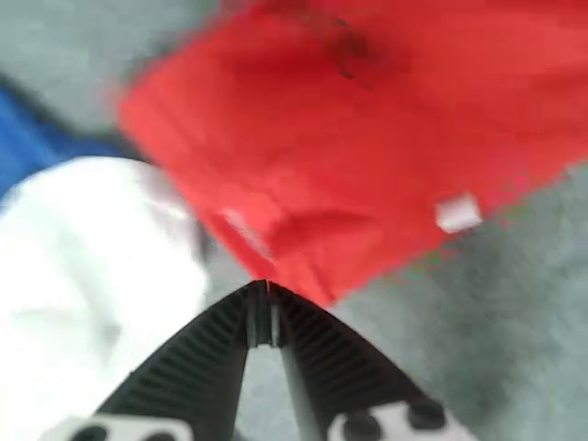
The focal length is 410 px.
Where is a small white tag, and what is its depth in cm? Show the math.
Location: (457, 214)
Opposite edges: (435, 221), (478, 207)
Apparent size = sqrt((478 - 435)^2 + (221 - 207)^2) = 45 px
Physical size: about 2.1 cm
Depth = focal length * physical size / apparent size = 410 * 2.1 / 45 = 19.1 cm
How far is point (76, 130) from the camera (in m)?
0.190
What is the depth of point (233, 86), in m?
0.174
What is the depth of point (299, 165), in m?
0.182
